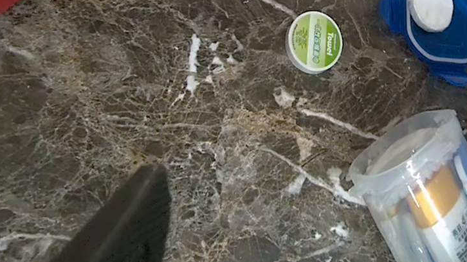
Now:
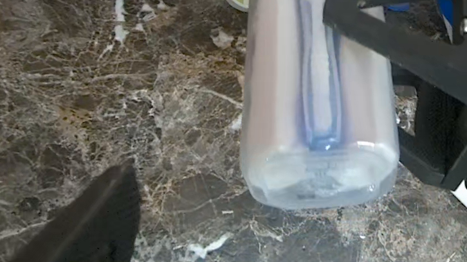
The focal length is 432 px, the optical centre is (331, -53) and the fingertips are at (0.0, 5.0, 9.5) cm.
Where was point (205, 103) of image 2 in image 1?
[264, 161]
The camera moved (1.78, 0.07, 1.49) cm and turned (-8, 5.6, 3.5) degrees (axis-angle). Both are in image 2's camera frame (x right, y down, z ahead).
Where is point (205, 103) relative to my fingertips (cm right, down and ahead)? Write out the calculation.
Match in image 1: (264, 161)
Lens distortion: small
Corrected for the turn = (264, 161) rotated by (8, -5.6, -3.5) degrees = (236, 98)
Disparity in x = 236 - 205 = 31 px
Pixels from centre = 236 - 331 = -95 px
Depth = (focal length * move right - pixels from centre * move ahead) / disparity = (432 * 1.78 - (-95) * 1.49) / 31 = (768.96 - (-141.55)) / 31 = 910.51 / 31 = 29.4 cm
Right of the camera: about -8.5 cm
Down from the camera: about 9.9 cm
Offset = (right, down, depth) - fingertips = (-8.5, 9.9, 29.4) - (0.0, 5.0, 9.5) = (-8.5, 4.9, 19.9) cm
Would closing now pinch that exact spot? no
